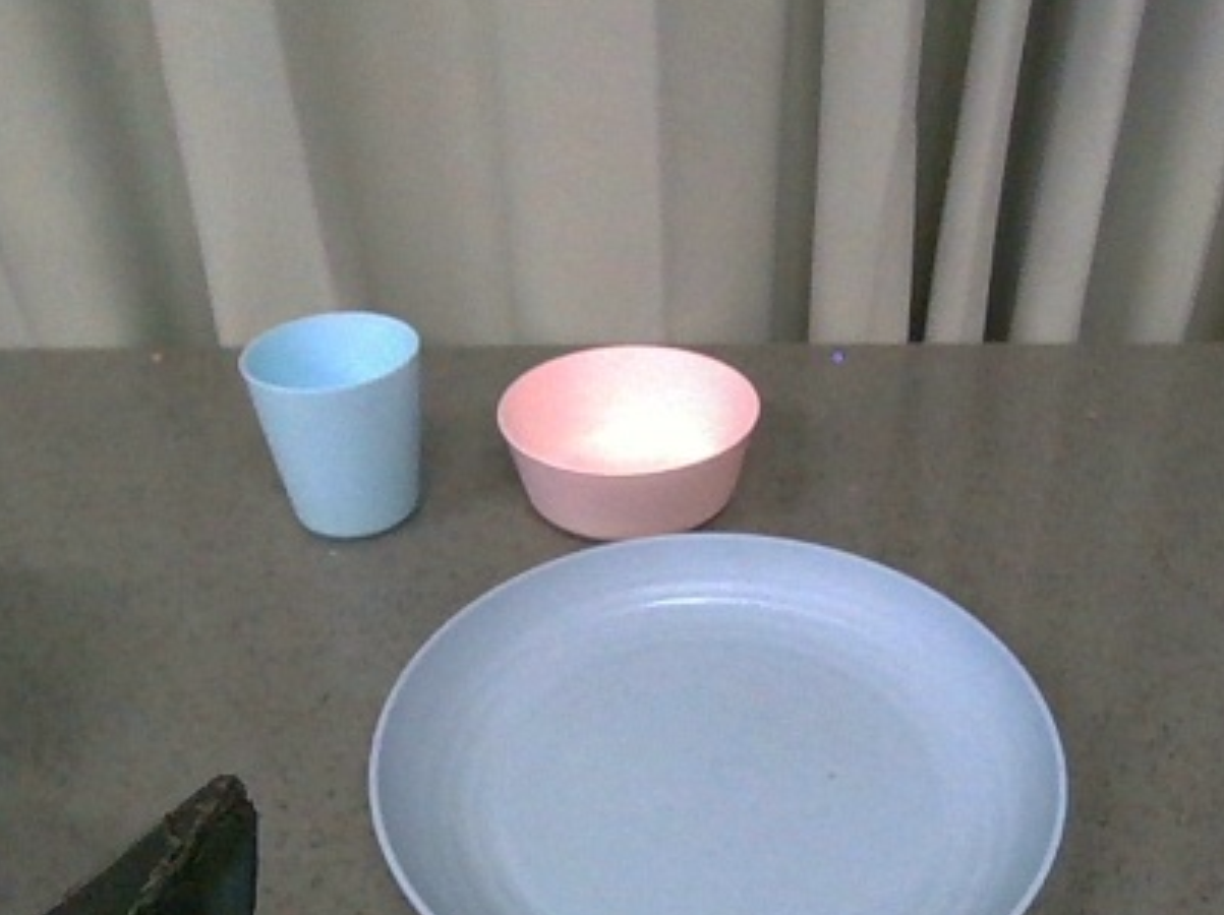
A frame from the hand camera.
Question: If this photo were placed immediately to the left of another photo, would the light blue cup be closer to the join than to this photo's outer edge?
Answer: No.

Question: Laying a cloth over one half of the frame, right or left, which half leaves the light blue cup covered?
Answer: Left.

